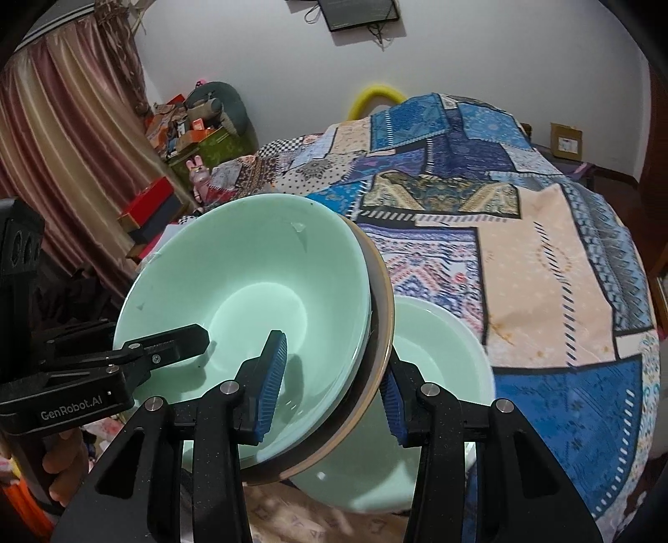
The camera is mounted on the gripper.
Is it the brown-rimmed dish at 381,334 or the spot at 416,275 that's closer to the camera?
the brown-rimmed dish at 381,334
Is it the spot at 248,300 or the spot at 211,158 that's closer to the camera?
the spot at 248,300
Is it the spot at 213,120 or the spot at 496,167 that's closer to the camera?
the spot at 496,167
Is it the spot at 452,431 or the spot at 158,158 that's closer to the camera?
the spot at 452,431
Judging from the image, how far is the brown-rimmed dish at 381,334 from the spot at 248,300?
~9.8 cm
